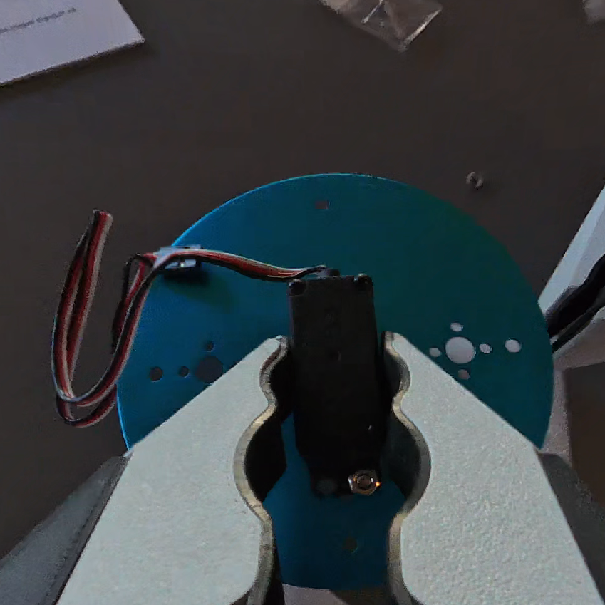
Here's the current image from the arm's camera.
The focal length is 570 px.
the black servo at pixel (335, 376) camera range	126 mm
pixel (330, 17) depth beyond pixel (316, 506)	149 mm
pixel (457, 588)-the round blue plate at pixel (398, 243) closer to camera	pixel (457, 588)
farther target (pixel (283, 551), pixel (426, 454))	pixel (283, 551)
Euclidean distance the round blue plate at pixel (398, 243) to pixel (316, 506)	80 mm
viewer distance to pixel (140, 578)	71 mm
